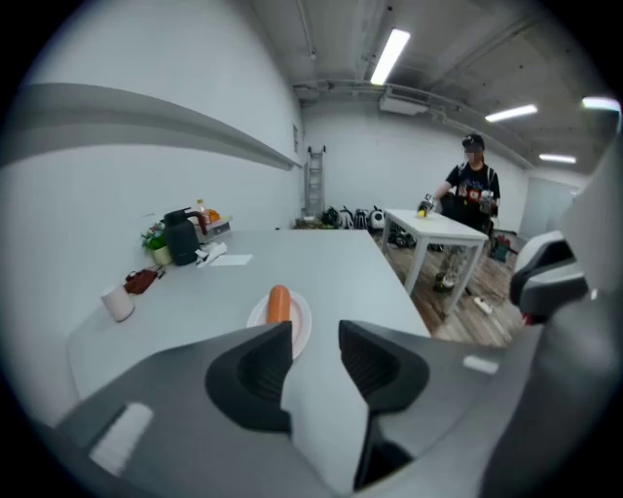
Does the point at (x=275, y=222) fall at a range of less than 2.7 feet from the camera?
Nope
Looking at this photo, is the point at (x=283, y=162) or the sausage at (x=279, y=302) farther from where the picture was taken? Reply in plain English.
The farther one is the point at (x=283, y=162).
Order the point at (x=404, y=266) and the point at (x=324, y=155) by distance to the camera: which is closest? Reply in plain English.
Should be the point at (x=404, y=266).
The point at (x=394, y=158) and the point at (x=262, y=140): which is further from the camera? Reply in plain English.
the point at (x=394, y=158)
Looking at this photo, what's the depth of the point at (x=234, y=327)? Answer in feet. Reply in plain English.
Roughly 0.8 feet.
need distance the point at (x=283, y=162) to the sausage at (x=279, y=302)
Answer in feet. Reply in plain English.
Straight line: 8.1 feet.
